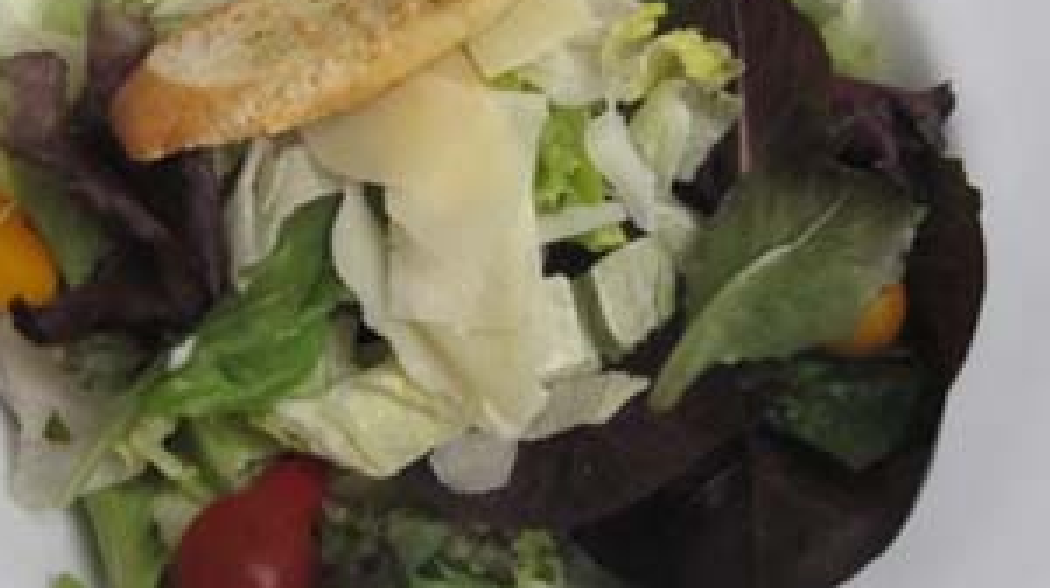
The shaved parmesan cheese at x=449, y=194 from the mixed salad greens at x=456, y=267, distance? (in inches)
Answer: 0.5 in
